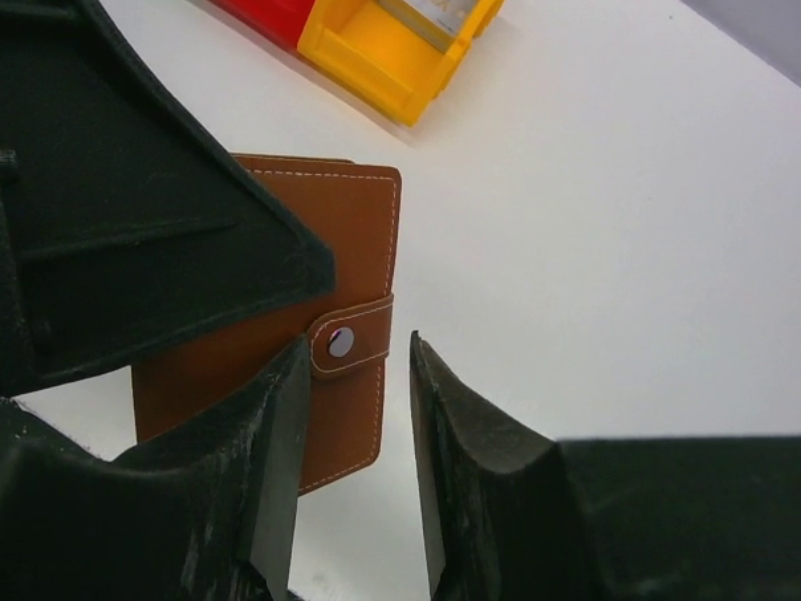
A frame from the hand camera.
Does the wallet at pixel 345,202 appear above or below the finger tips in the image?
Above

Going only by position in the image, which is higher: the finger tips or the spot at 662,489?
The finger tips

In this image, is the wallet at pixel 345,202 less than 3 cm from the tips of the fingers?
Nope

